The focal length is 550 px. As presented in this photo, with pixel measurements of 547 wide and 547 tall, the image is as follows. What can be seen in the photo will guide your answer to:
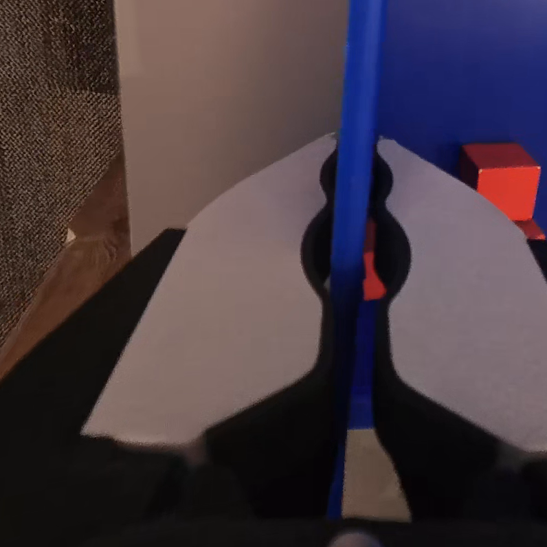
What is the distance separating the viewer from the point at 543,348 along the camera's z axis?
0.239 ft

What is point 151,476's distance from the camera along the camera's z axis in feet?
0.221

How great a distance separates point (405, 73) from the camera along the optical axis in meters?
0.166

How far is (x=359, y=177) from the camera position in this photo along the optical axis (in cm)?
9.0

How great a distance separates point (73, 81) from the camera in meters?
0.923

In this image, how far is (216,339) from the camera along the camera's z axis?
0.080m

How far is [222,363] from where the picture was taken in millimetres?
77

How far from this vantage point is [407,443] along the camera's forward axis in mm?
75

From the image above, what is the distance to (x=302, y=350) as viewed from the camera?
0.077 metres
